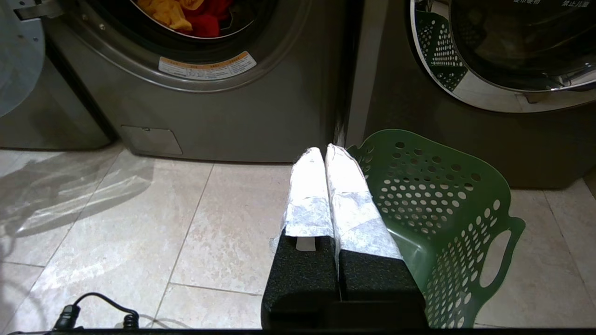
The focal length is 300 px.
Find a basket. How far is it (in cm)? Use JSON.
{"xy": [442, 200], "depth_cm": 67.4}
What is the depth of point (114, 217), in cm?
86.6
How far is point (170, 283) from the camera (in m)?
0.743
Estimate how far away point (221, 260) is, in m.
0.778
